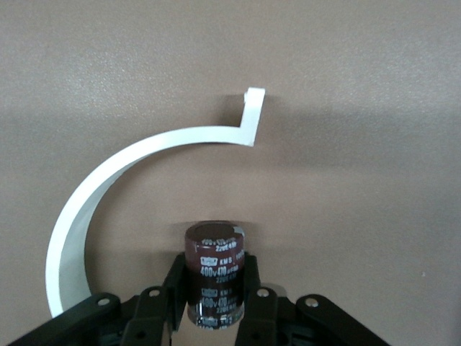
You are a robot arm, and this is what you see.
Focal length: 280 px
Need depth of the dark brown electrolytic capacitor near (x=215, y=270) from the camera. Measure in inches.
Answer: 5 inches
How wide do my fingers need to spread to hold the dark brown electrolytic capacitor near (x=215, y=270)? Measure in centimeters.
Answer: 3 centimeters
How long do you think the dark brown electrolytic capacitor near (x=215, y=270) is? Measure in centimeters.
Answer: 5 centimeters
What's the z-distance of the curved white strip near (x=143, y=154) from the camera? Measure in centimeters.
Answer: 12 centimeters
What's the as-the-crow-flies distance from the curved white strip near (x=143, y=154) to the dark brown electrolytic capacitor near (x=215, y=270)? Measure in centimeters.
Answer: 6 centimeters
